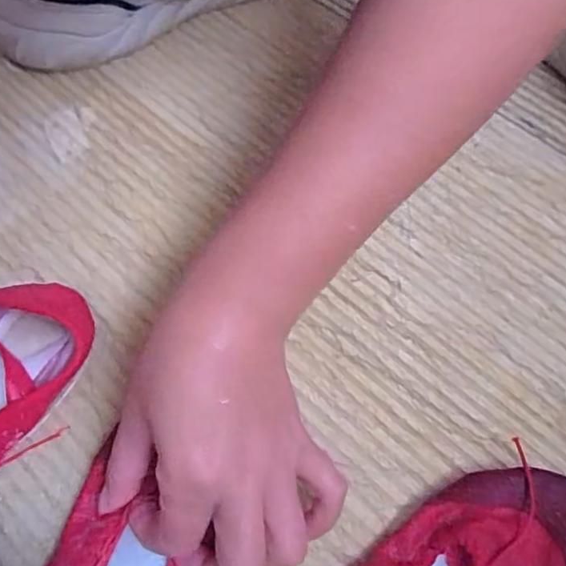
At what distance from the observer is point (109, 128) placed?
15.49 inches

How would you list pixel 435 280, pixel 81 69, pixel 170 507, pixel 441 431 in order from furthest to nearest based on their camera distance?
pixel 81 69, pixel 435 280, pixel 441 431, pixel 170 507

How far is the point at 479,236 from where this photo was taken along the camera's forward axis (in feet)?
1.190

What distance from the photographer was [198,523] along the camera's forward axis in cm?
22.9

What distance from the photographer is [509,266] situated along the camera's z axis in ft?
1.155

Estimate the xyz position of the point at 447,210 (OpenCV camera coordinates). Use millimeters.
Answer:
(102, -44, 370)

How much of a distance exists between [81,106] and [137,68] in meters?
0.050

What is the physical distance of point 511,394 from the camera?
0.315 metres

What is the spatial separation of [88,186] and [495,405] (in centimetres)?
27.4

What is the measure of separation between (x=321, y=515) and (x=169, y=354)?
0.323ft

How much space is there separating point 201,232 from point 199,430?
0.159 meters

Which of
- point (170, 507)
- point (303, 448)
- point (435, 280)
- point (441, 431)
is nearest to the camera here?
point (170, 507)

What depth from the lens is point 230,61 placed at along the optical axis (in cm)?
42.9

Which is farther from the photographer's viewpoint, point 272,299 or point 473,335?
point 473,335

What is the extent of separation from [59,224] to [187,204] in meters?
0.079

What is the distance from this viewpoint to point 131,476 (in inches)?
9.92

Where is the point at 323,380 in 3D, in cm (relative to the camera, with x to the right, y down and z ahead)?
(2.2, 5.3, 31.4)

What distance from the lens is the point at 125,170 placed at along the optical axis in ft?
1.236

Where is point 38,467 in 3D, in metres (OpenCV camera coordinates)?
(-0.123, 0.093, 0.286)

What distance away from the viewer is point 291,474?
0.249 metres

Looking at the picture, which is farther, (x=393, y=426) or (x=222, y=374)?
(x=393, y=426)

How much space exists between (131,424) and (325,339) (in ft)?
0.406

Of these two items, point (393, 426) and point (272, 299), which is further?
point (393, 426)
